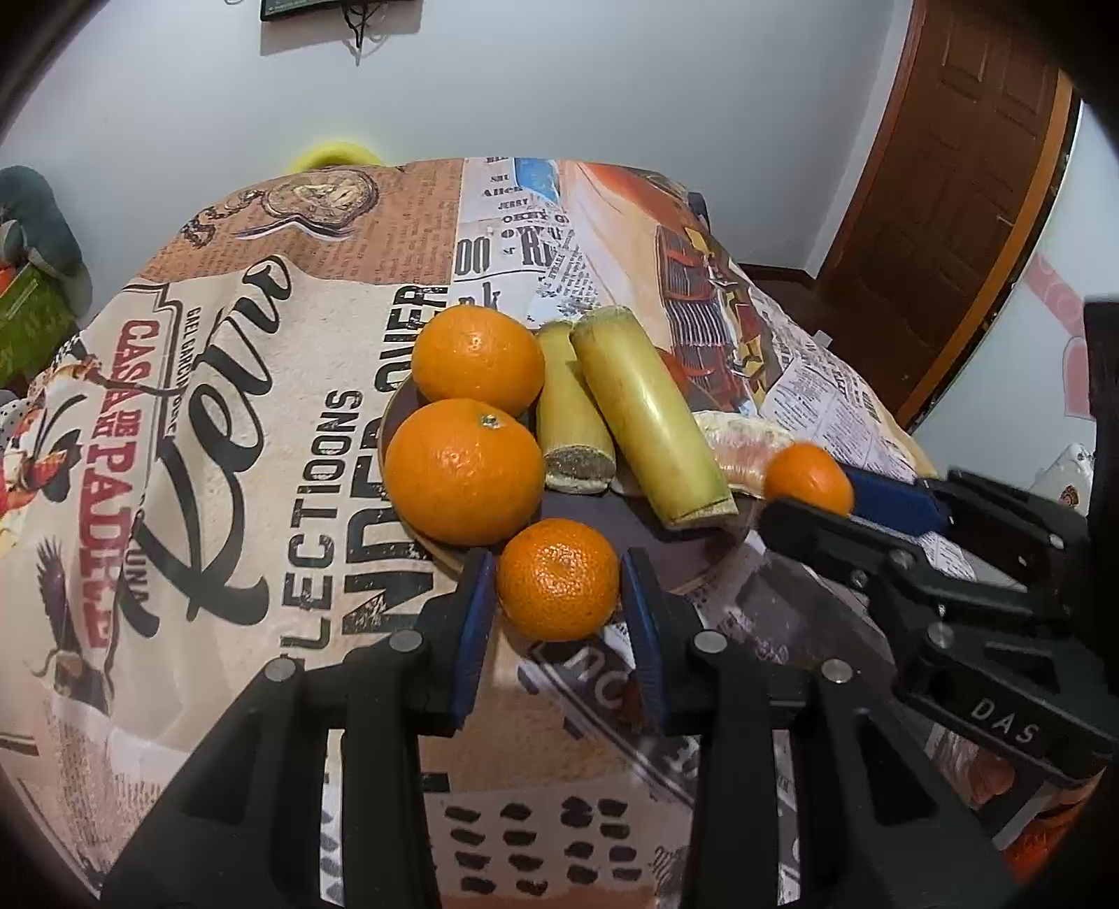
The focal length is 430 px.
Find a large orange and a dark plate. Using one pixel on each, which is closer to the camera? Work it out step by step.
Large orange: at (464, 468), depth: about 14.7 cm
Dark plate: at (682, 556), depth: about 17.8 cm
Compare the depths: 14.7 < 17.8
Closer to the camera: large orange
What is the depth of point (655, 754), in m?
0.132
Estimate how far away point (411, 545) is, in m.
0.174
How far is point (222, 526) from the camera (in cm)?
15.8
